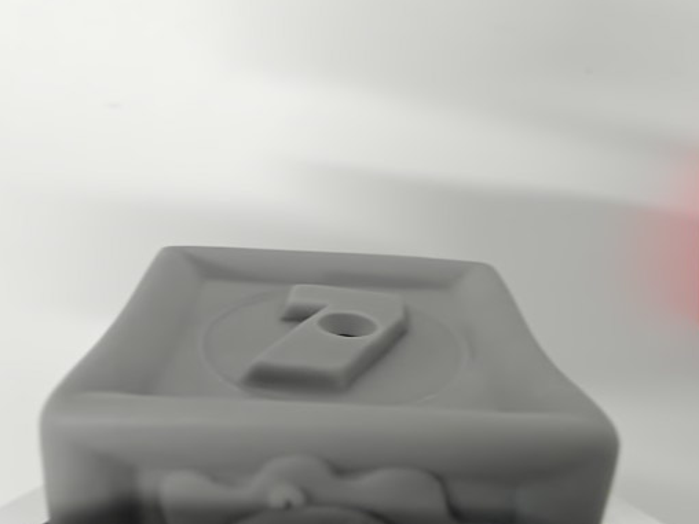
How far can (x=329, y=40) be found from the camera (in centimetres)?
19.2

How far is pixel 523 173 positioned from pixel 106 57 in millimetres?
122

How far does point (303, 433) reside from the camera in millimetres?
69

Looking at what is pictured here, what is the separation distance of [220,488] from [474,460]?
0.03 m

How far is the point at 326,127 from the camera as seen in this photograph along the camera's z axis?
0.653ft

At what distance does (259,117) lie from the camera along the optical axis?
0.649 feet

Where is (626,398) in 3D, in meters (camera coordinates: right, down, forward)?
(0.088, 0.043, 0.225)

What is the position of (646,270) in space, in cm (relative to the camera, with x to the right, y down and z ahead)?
(8.9, 0.2, 21.2)

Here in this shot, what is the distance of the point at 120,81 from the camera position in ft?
0.64

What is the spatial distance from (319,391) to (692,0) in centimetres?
17.0

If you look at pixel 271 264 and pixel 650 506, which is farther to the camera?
pixel 650 506

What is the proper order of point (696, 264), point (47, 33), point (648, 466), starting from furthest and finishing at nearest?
1. point (648, 466)
2. point (696, 264)
3. point (47, 33)

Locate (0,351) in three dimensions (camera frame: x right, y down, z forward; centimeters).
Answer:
(-10.9, 2.8, 21.8)

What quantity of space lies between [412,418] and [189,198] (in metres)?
0.15

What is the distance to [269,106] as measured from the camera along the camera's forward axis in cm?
19.7

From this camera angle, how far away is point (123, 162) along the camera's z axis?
0.659ft

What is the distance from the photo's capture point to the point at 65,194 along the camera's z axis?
0.20 m

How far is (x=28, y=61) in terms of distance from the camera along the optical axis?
0.19m

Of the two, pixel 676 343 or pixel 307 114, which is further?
pixel 676 343

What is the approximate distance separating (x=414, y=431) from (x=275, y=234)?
143mm

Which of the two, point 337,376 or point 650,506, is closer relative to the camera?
point 337,376

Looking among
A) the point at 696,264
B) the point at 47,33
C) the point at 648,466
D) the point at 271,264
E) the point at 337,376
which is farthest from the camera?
the point at 648,466

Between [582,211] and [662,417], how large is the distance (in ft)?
0.25
